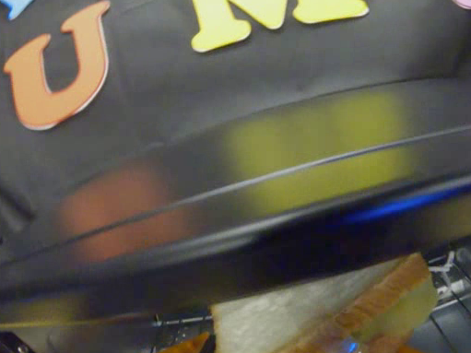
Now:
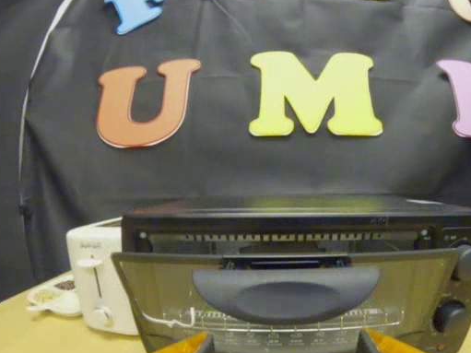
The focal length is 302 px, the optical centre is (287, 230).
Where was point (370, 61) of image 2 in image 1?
out of view
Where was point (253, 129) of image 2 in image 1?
[199, 45]
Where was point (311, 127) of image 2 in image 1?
[273, 23]
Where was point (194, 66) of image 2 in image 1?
[102, 9]
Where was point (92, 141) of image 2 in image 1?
[20, 134]
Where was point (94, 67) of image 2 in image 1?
out of view
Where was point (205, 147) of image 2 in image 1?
[145, 86]
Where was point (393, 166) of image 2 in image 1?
[394, 48]
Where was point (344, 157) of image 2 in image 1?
[328, 47]
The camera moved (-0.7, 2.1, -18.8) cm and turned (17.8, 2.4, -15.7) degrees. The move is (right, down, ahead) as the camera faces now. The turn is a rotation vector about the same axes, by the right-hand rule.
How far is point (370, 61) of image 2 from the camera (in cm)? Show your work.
In image 1: out of view, so can't triangulate
Depth ≈ 73.7 cm
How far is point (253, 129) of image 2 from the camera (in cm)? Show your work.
In image 1: (199, 45)
Lens distortion: too large to triangulate
Depth ≈ 73.9 cm
